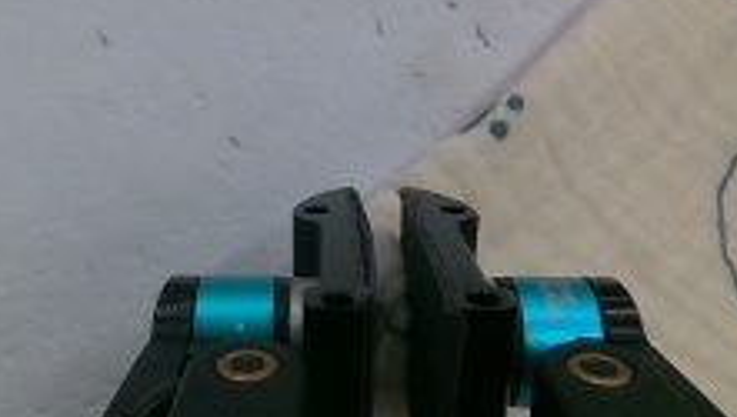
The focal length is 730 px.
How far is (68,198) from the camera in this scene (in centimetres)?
11.6

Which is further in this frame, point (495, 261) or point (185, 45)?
point (185, 45)

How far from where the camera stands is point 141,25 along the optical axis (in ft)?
0.438

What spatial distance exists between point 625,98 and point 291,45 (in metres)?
0.061

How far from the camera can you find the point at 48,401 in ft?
0.333

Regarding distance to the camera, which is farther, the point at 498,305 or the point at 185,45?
the point at 185,45

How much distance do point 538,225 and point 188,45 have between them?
7.1 centimetres

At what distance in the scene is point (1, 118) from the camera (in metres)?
0.120

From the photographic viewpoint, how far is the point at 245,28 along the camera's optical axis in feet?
0.453

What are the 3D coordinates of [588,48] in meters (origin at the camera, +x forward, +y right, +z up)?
(0.140, 0.041, 0.030)

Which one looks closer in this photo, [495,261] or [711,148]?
[495,261]

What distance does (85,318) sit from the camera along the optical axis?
0.108 m

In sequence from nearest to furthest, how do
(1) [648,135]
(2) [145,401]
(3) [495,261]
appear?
1. (2) [145,401]
2. (3) [495,261]
3. (1) [648,135]

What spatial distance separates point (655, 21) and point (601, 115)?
32mm

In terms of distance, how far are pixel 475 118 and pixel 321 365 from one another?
0.066 metres

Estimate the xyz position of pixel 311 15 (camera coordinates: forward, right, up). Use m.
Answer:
(0.142, -0.011, 0.038)

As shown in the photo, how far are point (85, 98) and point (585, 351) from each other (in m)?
0.094

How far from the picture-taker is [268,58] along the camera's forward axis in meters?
0.136

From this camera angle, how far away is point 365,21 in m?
0.144

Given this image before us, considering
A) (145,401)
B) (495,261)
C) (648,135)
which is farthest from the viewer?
(648,135)

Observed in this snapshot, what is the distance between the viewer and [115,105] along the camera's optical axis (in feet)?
0.411

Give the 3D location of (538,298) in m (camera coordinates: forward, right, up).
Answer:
(0.082, 0.019, -0.010)
